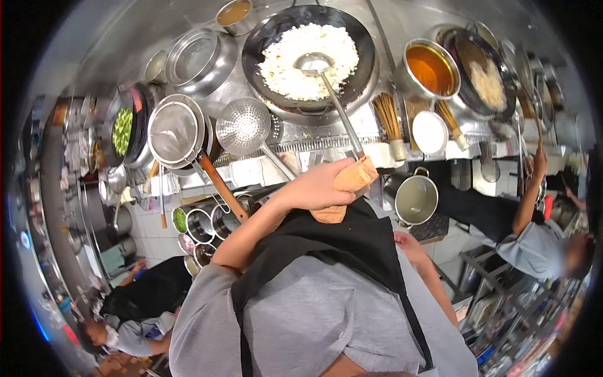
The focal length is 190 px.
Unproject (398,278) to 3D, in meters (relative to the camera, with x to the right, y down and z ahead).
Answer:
(0.114, 0.106, 0.203)

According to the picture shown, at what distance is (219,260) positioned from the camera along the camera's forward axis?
0.369 metres

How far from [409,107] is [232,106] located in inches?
28.40

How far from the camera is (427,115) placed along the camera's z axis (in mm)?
579

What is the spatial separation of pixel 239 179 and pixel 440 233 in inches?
71.13

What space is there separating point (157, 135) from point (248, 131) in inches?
16.78

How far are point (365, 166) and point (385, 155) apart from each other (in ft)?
1.503

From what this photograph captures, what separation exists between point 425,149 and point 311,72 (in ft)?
1.679

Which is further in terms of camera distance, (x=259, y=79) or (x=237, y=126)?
(x=237, y=126)

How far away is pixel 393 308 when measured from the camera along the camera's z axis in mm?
175

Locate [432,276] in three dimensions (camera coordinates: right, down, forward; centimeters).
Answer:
(34.0, 22.3, 40.2)

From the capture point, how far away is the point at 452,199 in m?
1.425

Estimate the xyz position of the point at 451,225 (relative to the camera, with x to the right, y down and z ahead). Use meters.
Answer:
(1.425, 0.322, 1.482)

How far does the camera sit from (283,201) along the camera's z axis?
1.062 feet

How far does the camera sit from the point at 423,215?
2.885 feet

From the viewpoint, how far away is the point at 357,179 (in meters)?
0.286

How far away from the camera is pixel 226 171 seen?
2.570 ft

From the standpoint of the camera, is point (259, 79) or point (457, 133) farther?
point (457, 133)

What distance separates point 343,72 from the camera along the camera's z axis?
57.0 cm

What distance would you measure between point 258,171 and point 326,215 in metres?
0.463
